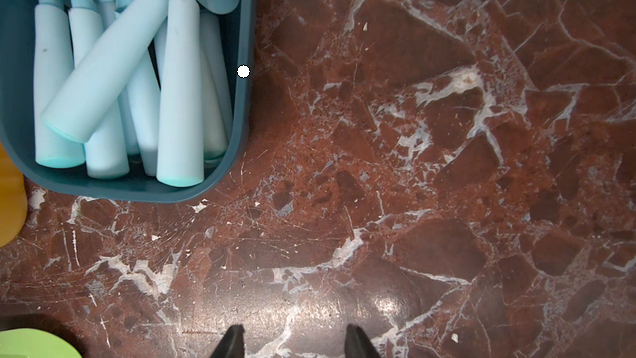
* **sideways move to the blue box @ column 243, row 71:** 3 cm to the left
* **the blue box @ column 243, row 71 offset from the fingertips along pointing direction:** 10 cm
